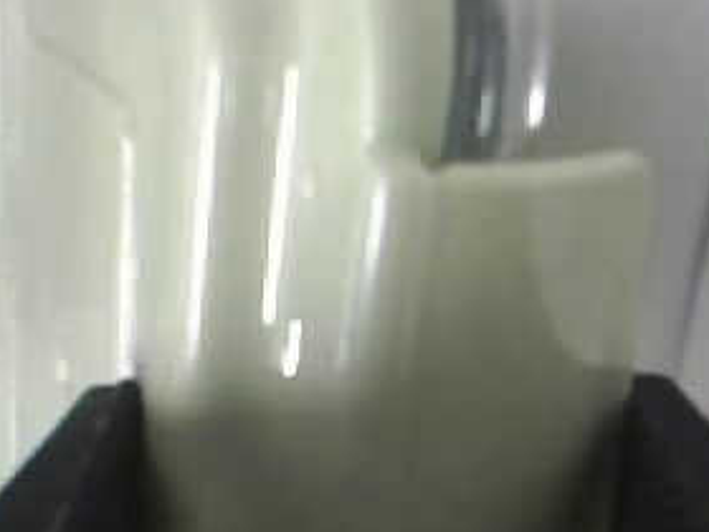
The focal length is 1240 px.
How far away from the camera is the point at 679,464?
0.10 metres

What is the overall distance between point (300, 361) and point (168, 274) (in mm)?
15

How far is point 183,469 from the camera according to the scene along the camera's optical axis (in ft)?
0.33

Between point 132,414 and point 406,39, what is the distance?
0.139 ft

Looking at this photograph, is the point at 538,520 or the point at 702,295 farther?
the point at 702,295

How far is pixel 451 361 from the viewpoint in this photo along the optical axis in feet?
0.30

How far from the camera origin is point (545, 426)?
0.10 meters

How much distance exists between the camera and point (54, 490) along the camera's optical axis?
3.69 inches

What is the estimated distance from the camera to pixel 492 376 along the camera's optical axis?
0.307 ft

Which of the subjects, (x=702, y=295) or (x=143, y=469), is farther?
(x=702, y=295)

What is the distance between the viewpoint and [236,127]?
9.1cm

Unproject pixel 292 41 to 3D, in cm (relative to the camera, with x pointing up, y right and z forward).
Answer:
(1.6, -0.4, 8.8)

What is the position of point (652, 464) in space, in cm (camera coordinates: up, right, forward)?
(-1.5, 2.3, 9.8)

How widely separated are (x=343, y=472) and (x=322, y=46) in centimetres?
3.1

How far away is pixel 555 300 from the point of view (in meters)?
0.09

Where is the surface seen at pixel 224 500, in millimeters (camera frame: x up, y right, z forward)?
(-18, -10, 99)

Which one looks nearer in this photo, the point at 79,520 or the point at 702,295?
the point at 79,520

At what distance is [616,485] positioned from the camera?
0.10 m

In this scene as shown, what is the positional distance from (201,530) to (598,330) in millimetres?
36
